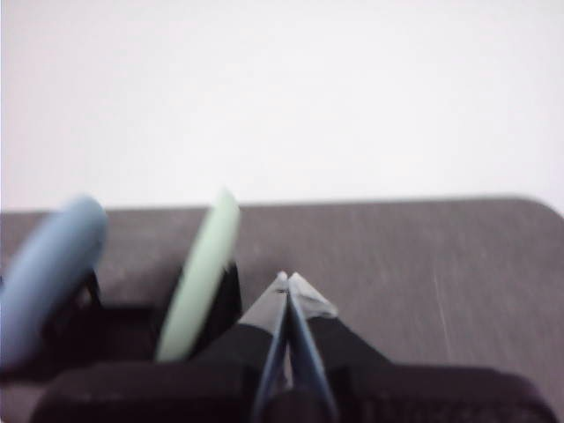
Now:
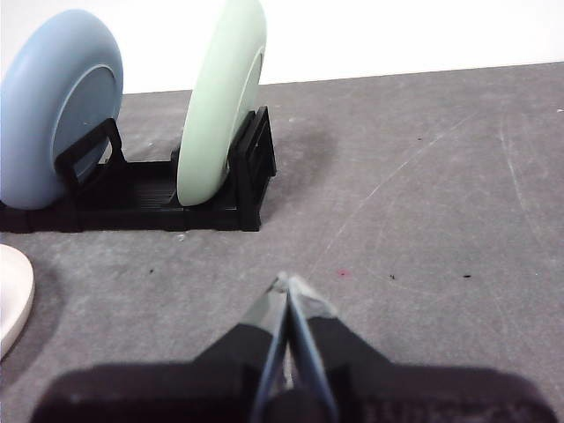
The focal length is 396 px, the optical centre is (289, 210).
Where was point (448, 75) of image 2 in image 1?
[391, 203]
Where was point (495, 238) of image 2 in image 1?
hidden
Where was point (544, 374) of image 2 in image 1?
out of view
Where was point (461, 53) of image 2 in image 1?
[402, 184]
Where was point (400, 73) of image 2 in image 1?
[351, 198]
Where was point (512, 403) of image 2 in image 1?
on the gripper
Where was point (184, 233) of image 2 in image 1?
hidden
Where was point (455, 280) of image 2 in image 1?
out of view
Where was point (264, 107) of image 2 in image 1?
[232, 263]
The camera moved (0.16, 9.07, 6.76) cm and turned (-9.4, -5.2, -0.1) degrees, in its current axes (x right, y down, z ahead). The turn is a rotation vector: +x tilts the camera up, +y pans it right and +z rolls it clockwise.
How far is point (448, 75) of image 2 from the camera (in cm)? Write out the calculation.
Match in image 1: (391, 203)
Lens distortion: small
Corrected for the turn = (391, 203) rotated by (9.4, 5.2, 0.1) degrees = (433, 136)
Disparity in y = 136 - 75 = 61 px
Pixels from centre = 136 - 210 = -74 px
Depth = (focal length × move down - pixels from centre × move ahead) / disparity = (396 × 9.07 - (-74) × 6.76) / 61 = (3591.72 - (-500.24)) / 61 = 4091.96 / 61 = 67.1 cm
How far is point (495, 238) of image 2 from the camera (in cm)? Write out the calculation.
Match in image 1: hidden, so can't triangulate
Depth ≈ 32.1 cm
